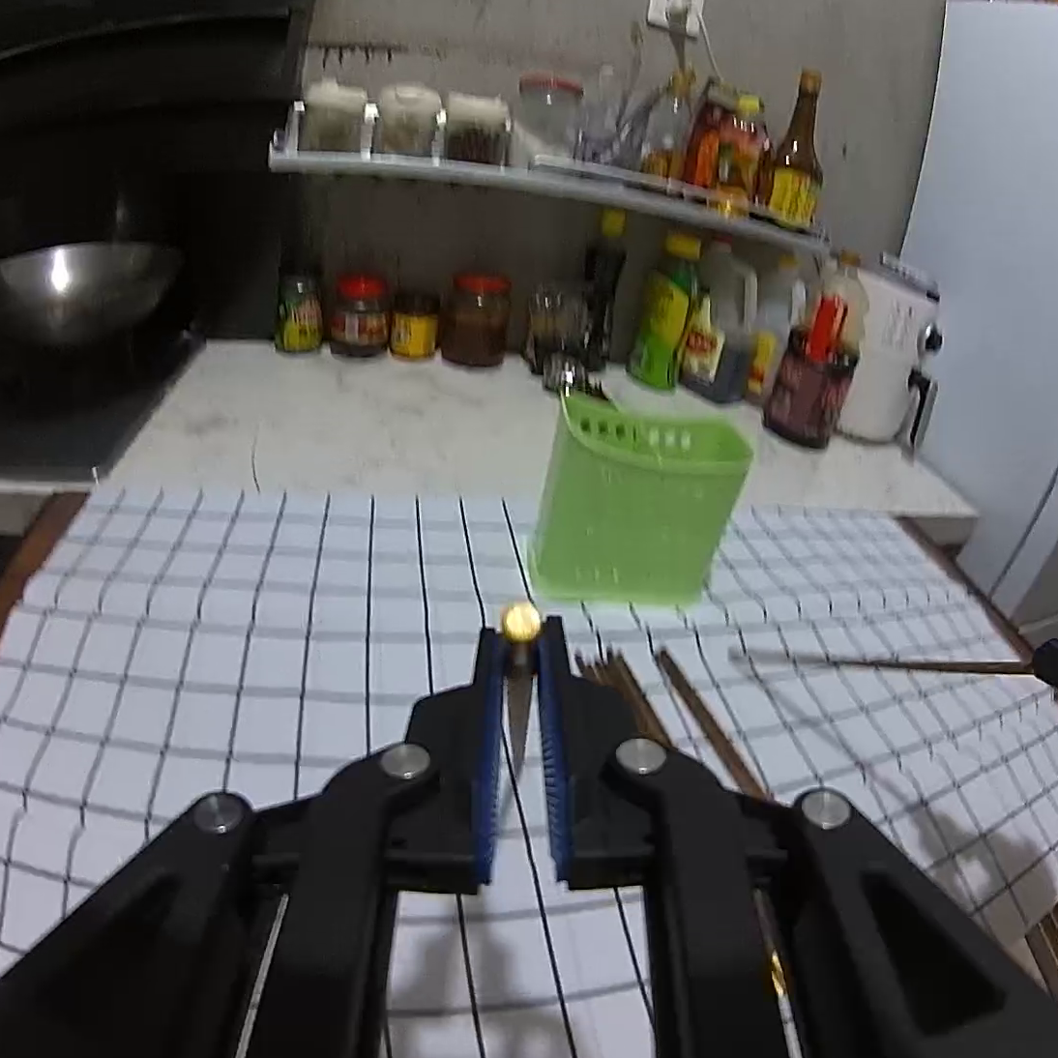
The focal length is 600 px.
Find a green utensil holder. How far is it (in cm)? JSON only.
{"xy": [636, 492], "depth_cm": 40.3}
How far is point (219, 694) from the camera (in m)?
0.313
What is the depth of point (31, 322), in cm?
47.3
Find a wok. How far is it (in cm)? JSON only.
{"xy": [23, 313], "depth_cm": 46.8}
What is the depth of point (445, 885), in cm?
5.9
